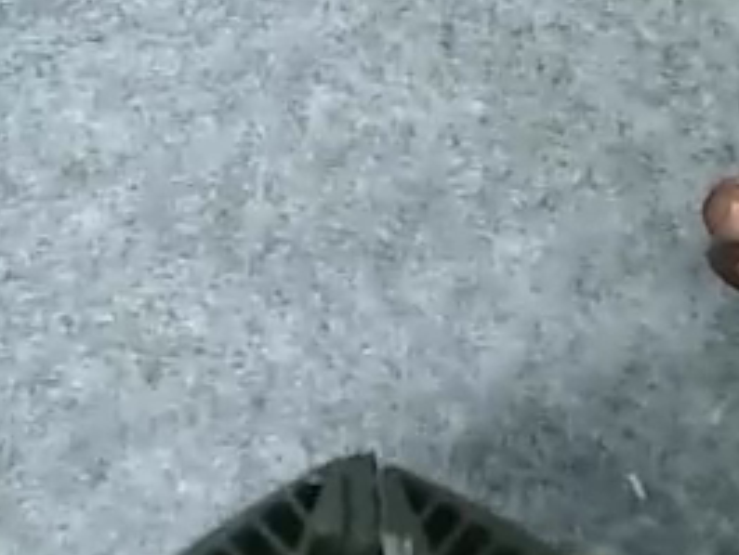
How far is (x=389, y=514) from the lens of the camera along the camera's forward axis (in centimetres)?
11.6

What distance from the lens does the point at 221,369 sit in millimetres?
167

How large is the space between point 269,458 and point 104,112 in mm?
54

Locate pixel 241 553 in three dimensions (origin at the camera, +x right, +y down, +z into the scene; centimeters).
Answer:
(-1.1, 2.5, 11.5)

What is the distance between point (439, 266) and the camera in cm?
17.1

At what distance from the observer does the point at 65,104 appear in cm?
17.7

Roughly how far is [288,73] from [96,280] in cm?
3.9

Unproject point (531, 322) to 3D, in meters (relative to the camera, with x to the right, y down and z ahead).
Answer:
(0.022, 0.006, 0.169)

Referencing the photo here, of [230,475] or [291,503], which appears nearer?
[291,503]

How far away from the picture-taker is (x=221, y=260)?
0.561 ft

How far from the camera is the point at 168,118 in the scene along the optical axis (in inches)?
6.95

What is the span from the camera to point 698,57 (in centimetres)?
18.0

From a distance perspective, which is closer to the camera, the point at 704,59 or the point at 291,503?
the point at 291,503

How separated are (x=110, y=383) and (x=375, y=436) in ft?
0.115

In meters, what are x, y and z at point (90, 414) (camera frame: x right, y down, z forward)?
(-0.036, 0.018, 0.165)

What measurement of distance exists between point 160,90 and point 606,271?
67 millimetres

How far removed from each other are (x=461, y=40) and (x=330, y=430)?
59 mm

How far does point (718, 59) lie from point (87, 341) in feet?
0.317

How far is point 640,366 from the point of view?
16.8 centimetres

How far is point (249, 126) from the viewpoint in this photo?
0.578 feet
